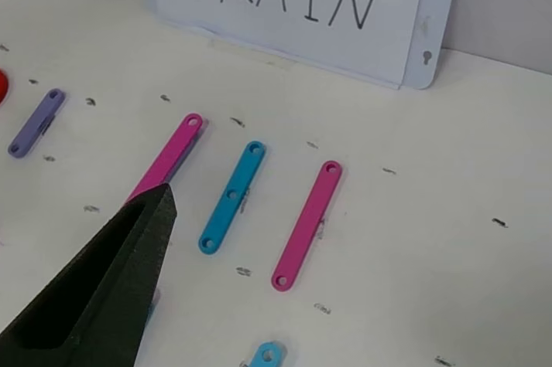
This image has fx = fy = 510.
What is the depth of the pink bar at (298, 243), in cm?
47.0
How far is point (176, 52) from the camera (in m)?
0.555
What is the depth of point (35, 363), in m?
0.078
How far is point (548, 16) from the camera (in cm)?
43.0
